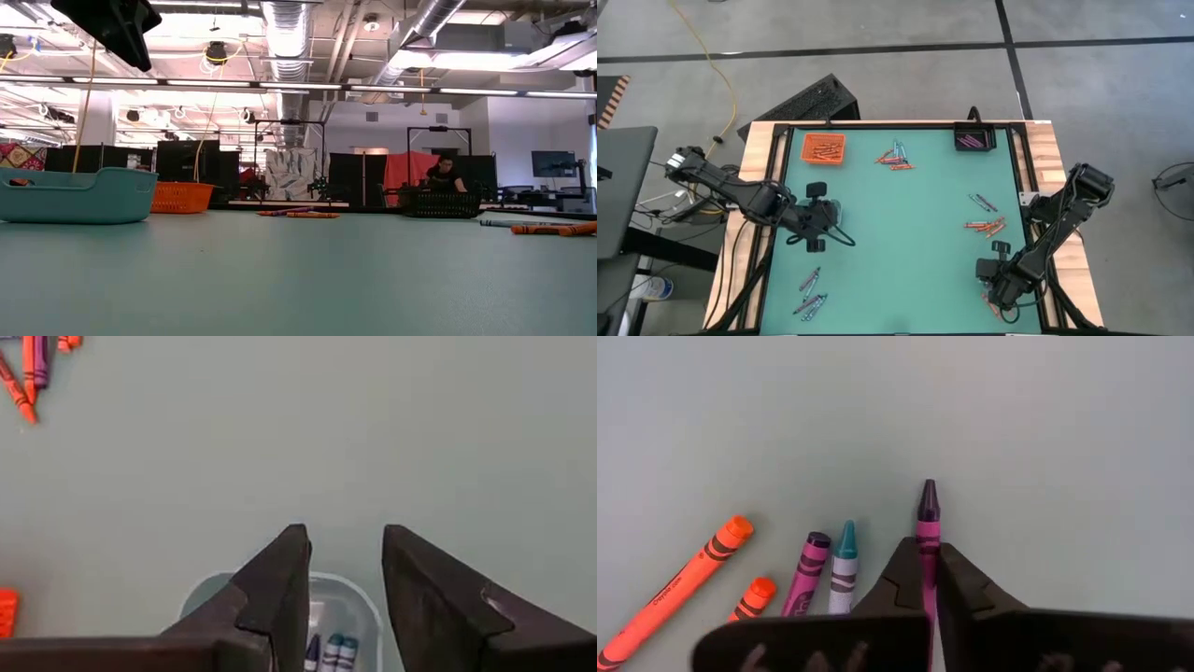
Right now, the pale blue tray at column 343, row 626 is 6.6 inches from the gripper tips.
